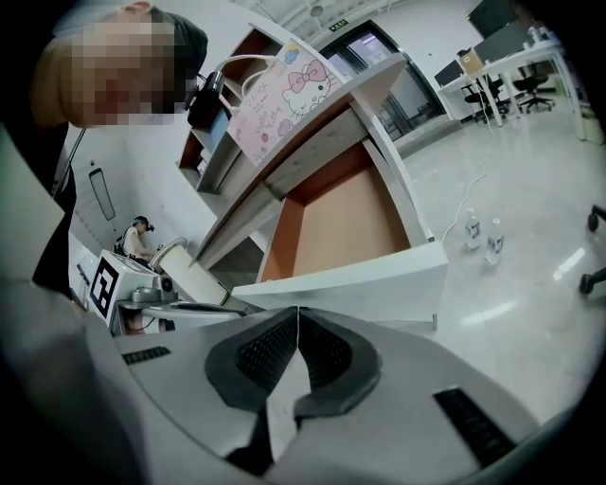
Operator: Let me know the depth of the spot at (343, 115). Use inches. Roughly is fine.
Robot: Roughly 7 in.
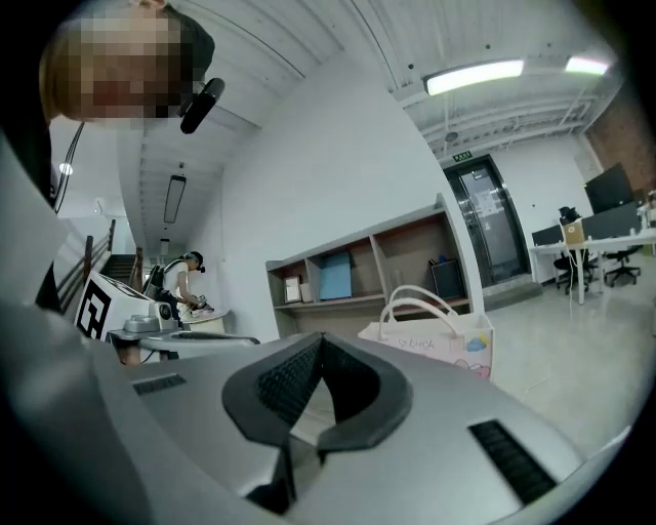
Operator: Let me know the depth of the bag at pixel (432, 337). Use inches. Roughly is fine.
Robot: Roughly 12 in.
